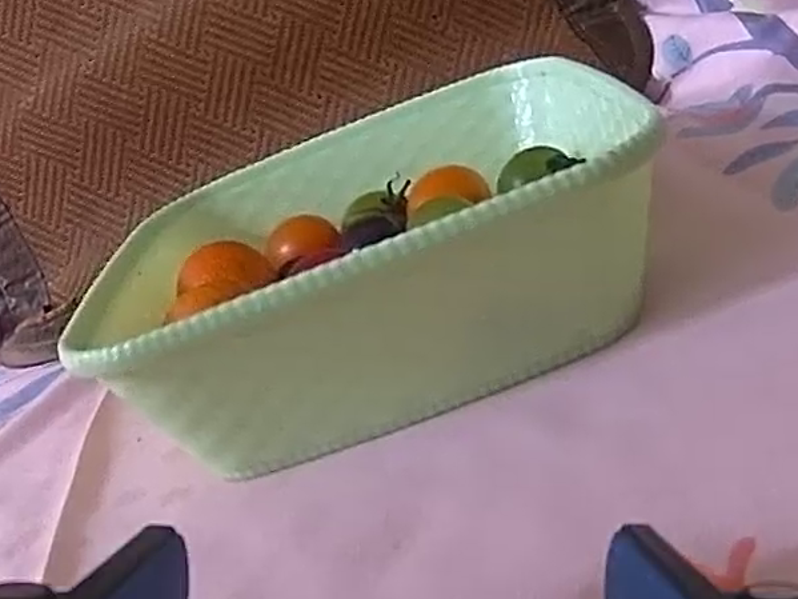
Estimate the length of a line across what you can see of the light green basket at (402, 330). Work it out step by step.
Real size: about 14.2 cm
Edges: (106, 382), (649, 168)
Size in the image = sqrt((649 - 106)^2 + (382 - 168)^2) = 584 px
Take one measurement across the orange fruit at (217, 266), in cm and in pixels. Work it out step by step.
Real size: about 3.0 cm
Edges: (180, 269), (269, 262)
Size in the image = sqrt((269 - 180)^2 + (269 - 262)^2) = 89 px
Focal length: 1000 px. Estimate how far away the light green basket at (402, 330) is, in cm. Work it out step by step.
Depth = focal length * real size / size in the image = 1000 * 14.2 / 584 = 24.3 cm
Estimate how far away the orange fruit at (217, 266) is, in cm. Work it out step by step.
Depth = focal length * real size / size in the image = 1000 * 3.0 / 89 = 33.7 cm
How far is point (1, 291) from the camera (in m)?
0.543
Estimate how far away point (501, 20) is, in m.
0.503
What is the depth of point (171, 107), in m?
0.512
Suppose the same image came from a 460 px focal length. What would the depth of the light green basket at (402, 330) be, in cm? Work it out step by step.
Depth = focal length * real size / size in the image = 460 * 14.2 / 584 = 11.2 cm
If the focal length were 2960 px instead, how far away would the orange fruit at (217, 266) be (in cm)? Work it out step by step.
Depth = focal length * real size / size in the image = 2960 * 3.0 / 89 = 99.8 cm
